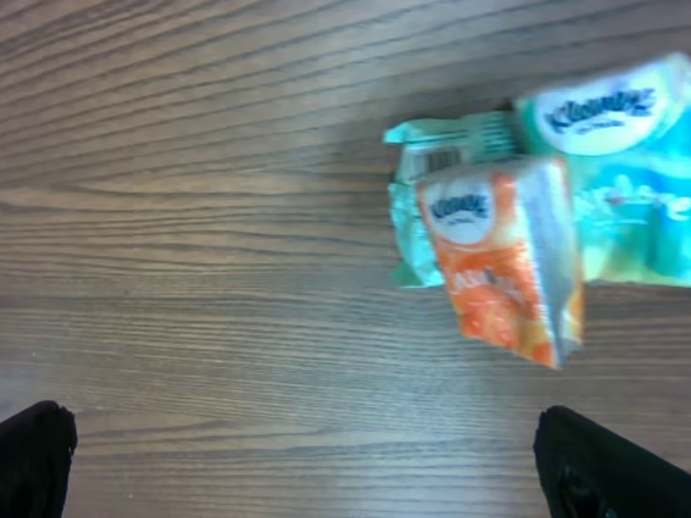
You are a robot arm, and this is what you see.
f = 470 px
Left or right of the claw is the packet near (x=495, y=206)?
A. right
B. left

A

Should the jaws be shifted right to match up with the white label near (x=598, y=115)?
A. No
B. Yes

B

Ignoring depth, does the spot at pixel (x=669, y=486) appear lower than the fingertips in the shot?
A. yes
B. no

A

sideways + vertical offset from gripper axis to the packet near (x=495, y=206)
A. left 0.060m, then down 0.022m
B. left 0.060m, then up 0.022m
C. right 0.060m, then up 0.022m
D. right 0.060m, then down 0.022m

C

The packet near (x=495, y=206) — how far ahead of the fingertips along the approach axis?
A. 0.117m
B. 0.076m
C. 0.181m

B

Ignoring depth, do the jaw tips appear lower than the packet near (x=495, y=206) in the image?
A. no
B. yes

B

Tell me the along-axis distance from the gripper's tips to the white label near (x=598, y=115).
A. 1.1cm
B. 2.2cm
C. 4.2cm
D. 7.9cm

D

